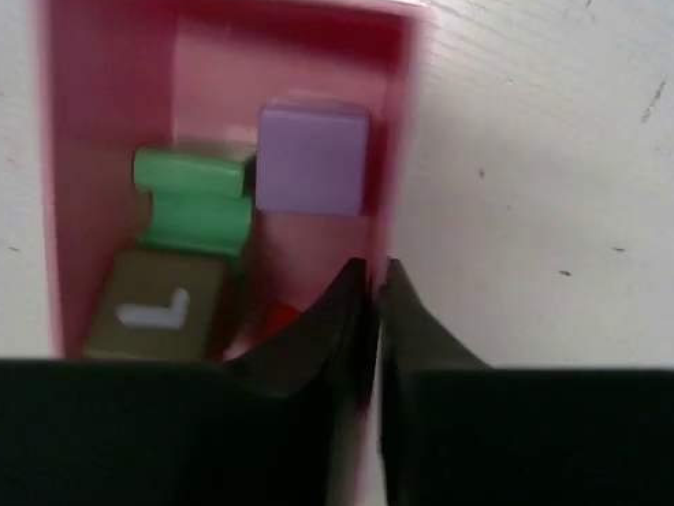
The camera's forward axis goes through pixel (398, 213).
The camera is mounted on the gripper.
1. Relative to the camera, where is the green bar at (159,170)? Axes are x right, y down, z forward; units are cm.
[-6.8, -1.2, 15.1]
